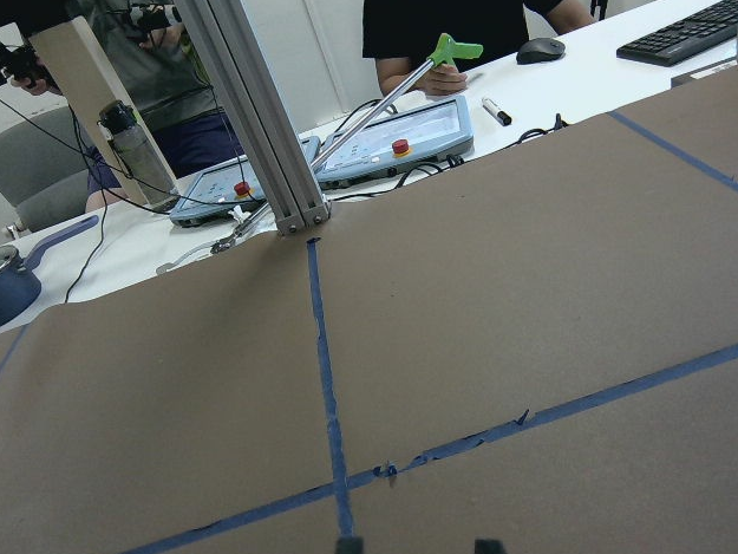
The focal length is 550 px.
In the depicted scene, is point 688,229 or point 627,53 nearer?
point 688,229

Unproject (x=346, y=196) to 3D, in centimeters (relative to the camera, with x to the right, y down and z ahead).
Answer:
(-3.9, -14.1, 95.6)

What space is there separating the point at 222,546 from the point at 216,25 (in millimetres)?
467

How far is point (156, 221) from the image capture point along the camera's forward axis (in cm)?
114.4

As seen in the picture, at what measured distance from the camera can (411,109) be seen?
46.92 inches

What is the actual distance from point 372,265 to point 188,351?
208 mm

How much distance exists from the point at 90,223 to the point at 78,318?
1.980ft

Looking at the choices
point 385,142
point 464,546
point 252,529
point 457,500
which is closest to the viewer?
point 464,546

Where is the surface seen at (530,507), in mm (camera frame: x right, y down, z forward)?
(94, 134, 316)

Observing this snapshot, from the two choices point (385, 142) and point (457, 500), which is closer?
point (457, 500)

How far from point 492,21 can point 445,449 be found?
1.296 m

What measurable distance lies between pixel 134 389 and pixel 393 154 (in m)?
0.611

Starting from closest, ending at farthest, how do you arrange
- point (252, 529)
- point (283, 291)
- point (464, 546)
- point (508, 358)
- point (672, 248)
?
point (464, 546) → point (252, 529) → point (508, 358) → point (672, 248) → point (283, 291)

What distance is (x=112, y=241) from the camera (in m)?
1.140

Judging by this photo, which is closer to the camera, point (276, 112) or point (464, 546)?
point (464, 546)

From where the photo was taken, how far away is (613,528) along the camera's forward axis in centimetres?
29.2

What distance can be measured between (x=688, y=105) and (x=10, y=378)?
2.766ft

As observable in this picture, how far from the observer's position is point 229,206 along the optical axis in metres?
1.016

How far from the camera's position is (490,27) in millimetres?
1386

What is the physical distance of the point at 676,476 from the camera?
303 mm

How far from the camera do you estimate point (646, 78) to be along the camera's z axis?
0.957m

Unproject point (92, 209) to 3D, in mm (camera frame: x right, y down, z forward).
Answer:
(-684, -167, 1355)

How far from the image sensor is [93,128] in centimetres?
113.2
